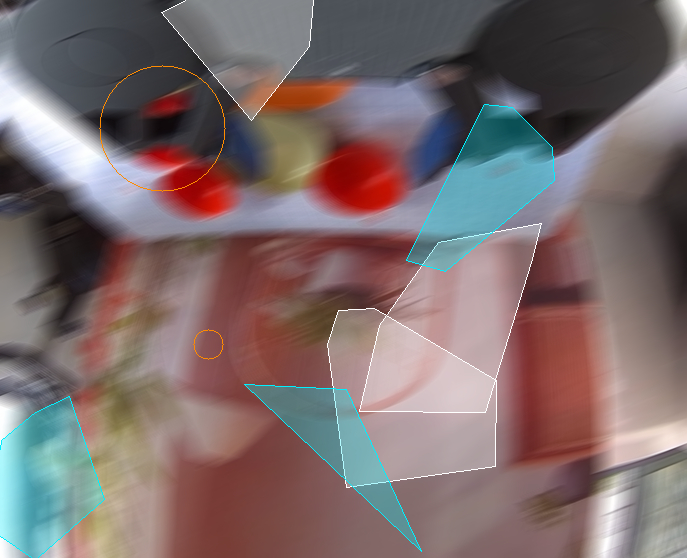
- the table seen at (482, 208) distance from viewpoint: 20.5in
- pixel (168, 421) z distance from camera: 24.8in
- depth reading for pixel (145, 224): 26.2in
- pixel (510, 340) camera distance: 23.3in
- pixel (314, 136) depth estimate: 16.1in
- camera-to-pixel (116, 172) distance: 19.9in
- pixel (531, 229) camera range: 21.8in
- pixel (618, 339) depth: 34.0in
